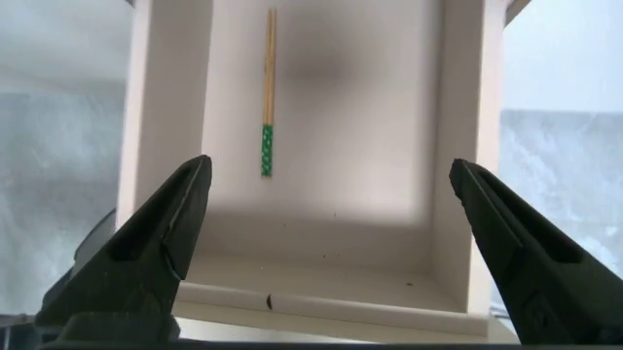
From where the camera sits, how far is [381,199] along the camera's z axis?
42.7 cm

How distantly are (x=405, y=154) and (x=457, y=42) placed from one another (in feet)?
0.482

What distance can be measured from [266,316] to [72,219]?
91.5 centimetres

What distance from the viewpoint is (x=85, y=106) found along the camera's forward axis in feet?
2.904

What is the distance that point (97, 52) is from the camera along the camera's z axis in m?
0.467

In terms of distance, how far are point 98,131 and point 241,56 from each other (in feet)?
2.148

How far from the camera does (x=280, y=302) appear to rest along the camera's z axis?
297 mm

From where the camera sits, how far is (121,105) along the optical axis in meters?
0.877

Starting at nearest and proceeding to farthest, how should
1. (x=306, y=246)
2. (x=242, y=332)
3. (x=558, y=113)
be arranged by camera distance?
(x=242, y=332) < (x=306, y=246) < (x=558, y=113)

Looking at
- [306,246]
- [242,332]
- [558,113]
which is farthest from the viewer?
[558,113]

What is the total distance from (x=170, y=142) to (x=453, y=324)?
0.349 metres

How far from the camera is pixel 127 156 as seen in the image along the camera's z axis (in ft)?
1.049

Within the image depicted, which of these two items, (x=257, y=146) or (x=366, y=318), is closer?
(x=366, y=318)

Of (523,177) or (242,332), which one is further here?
(523,177)

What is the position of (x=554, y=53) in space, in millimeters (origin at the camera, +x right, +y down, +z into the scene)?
(346, -171, 446)

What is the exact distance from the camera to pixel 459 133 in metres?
0.334

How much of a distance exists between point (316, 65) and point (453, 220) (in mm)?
272

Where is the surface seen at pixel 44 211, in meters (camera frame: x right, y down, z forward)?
(-0.785, 0.111, 0.932)

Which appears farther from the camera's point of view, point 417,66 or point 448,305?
point 417,66

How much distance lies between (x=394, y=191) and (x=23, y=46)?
0.571m

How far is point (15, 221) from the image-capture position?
94.8 cm

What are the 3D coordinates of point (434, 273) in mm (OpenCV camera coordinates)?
(147, 118, 374)

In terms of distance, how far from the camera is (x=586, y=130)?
0.731 m
